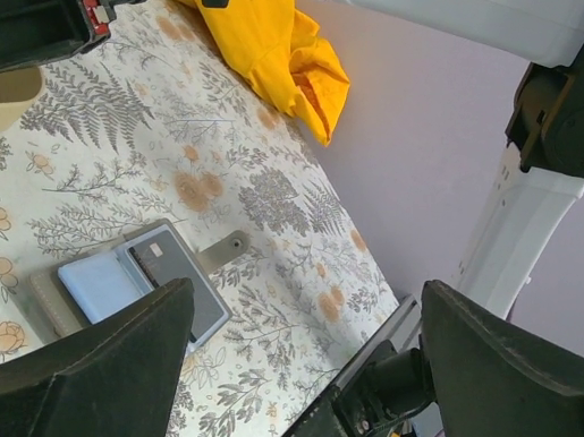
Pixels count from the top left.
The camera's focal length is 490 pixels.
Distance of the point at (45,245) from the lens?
32.3 centimetres
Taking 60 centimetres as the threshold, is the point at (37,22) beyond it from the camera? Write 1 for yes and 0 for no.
0
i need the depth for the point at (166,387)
12.4 centimetres
